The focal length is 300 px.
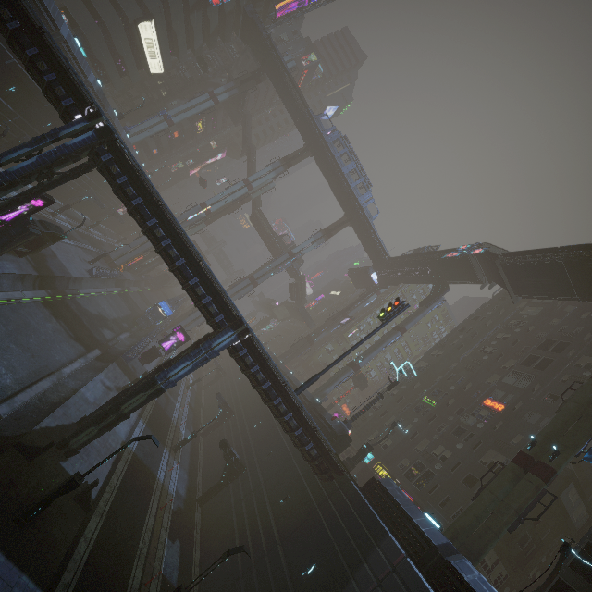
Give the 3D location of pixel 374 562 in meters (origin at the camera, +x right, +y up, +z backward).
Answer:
(3.95, -13.47, -14.95)

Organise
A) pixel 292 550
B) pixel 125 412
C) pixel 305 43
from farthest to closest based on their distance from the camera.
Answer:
pixel 305 43
pixel 292 550
pixel 125 412

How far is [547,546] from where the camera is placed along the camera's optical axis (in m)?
27.5

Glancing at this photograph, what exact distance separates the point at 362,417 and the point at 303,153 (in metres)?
47.2

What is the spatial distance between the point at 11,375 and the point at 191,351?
1105cm

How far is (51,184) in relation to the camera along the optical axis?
1761cm

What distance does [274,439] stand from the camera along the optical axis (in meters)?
29.4

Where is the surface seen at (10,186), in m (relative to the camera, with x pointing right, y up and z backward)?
(-16.45, 6.32, -17.06)

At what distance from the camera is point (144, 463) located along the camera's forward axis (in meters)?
22.6

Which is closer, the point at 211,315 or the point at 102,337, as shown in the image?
the point at 211,315

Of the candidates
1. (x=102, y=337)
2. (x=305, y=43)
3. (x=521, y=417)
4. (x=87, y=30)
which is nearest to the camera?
(x=521, y=417)

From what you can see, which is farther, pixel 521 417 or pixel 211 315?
pixel 521 417

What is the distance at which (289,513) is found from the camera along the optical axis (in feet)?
67.8

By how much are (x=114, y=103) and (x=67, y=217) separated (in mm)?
29627

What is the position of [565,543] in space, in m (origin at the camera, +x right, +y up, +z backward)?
(13.43, -12.32, -14.74)

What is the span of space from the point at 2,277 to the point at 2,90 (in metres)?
17.4

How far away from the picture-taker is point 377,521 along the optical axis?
16641 millimetres

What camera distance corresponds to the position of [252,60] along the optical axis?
55125 millimetres

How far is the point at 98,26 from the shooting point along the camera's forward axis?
39.4m

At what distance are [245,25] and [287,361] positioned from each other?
59002mm

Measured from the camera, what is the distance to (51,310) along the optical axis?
26.6 metres

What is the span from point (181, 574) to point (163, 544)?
2164 millimetres

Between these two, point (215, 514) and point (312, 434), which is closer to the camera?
point (312, 434)
